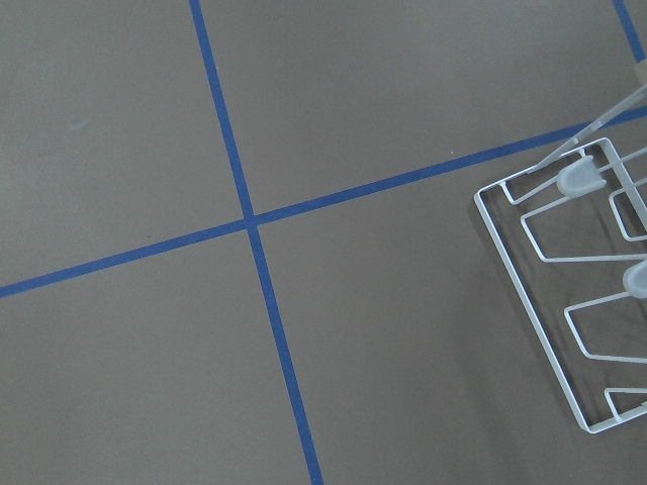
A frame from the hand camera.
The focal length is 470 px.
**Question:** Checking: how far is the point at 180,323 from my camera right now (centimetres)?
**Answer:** 43.8

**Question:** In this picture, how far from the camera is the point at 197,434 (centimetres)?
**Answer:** 42.3

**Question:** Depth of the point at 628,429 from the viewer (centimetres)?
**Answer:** 40.2

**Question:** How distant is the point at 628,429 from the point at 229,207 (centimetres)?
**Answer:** 40.6

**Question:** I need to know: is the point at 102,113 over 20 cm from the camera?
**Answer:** Yes

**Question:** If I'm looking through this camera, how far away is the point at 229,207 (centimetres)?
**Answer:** 45.1

